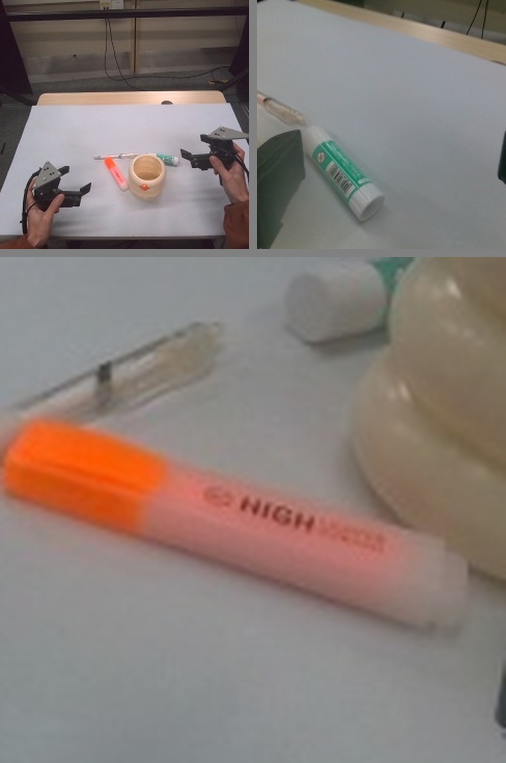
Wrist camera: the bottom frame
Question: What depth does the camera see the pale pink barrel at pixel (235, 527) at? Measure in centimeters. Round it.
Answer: 22 cm.

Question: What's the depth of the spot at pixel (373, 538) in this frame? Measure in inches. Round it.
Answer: 9 in.

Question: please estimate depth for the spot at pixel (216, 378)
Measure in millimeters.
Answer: 290 mm.

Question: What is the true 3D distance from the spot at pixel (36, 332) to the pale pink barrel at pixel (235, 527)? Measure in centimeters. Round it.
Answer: 12 cm.

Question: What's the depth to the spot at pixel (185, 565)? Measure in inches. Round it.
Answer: 9 in.

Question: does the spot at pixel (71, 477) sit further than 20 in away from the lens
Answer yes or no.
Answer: No.

